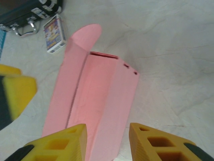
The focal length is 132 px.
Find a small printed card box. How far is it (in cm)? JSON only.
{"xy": [54, 33], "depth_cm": 33.9}
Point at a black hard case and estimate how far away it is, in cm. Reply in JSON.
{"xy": [27, 13], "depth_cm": 36.9}
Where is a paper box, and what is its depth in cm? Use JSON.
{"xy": [97, 101], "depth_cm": 14.6}
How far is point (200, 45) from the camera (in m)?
0.19
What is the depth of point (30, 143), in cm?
6.6
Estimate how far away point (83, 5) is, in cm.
32.8
